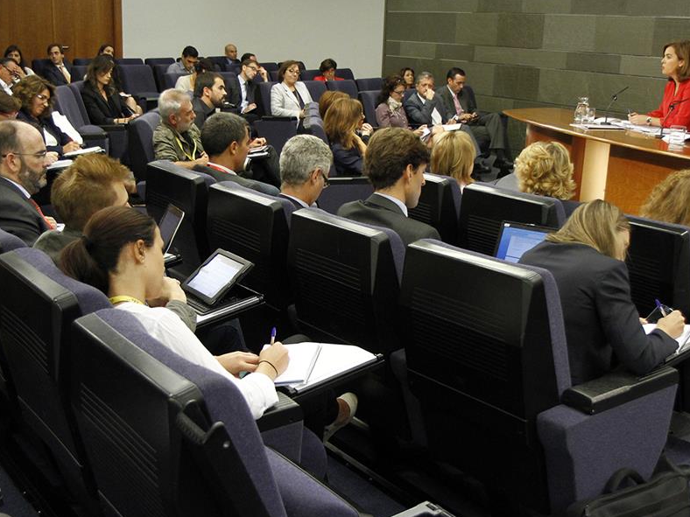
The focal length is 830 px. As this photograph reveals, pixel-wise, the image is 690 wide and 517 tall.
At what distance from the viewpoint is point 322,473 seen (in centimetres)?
236

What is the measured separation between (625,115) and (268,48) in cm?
602

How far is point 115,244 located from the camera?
81.1 inches

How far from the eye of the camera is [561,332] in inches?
84.2

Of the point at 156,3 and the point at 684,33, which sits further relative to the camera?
the point at 156,3

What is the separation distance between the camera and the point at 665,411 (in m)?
2.45

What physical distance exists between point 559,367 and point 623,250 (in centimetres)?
55

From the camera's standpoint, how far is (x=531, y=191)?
3872 millimetres

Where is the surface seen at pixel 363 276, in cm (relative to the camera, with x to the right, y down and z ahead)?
(6, 6, 253)

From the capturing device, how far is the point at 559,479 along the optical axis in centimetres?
223

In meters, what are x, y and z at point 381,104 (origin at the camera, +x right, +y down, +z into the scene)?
(0.38, -1.59, 8.55)

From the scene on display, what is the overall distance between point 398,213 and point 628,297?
1032 mm

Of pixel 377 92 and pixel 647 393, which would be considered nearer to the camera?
pixel 647 393

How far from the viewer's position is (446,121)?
353 inches

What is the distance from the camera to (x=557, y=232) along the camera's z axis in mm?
2594

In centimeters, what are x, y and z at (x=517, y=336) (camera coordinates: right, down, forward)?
(44, 20, 210)

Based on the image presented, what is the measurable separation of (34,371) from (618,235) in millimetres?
1690

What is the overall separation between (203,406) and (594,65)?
883cm

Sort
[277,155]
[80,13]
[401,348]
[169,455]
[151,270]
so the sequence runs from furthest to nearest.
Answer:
[80,13] > [277,155] > [401,348] > [151,270] > [169,455]

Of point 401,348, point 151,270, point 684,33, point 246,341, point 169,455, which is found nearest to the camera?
point 169,455

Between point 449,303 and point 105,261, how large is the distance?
91 centimetres

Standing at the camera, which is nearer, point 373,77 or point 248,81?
point 248,81

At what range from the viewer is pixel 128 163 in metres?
6.11
